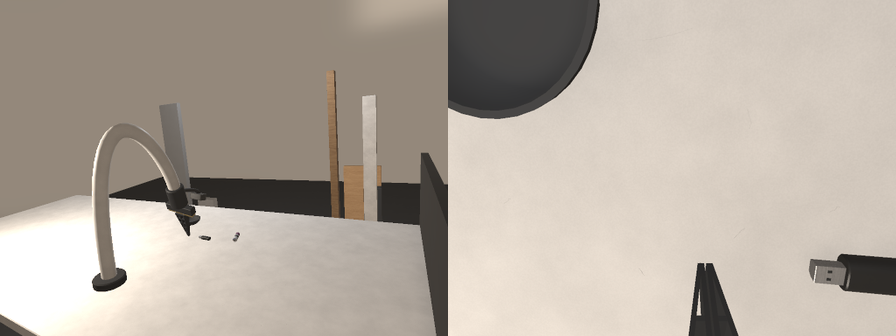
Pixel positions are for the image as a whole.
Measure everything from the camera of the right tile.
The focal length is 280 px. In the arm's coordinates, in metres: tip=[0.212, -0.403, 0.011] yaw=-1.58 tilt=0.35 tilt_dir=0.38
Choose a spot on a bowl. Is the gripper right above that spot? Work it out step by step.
Bowl: pixel (490, 50)
Going straight down, the gripper lands at: (704, 261)
Error right in the picture ~ -0.094 m
Error up in the picture ~ 0.090 m
Picture right, in the arm's axes = (cos(yaw), sin(yaw)) = (cos(-1.58), sin(-1.58)) = (-0.009, -1.000)
Picture up, in the arm's axes = (-sin(yaw), cos(yaw)) = (1.000, -0.009)
Move = error right * picture right + error up * picture up = -0.094 * (-0.009, -1.000) + 0.090 * (1.000, -0.009) = (0.091, 0.093) m
New position = tip + move = (0.212, -0.403) + (0.091, 0.093) = (0.303, -0.310) m
Length of the move = sqrt(0.091**2 + 0.093**2) = 0.130 m
Lined up (within 0.02 m)? 0.130 >= 0.02, so no
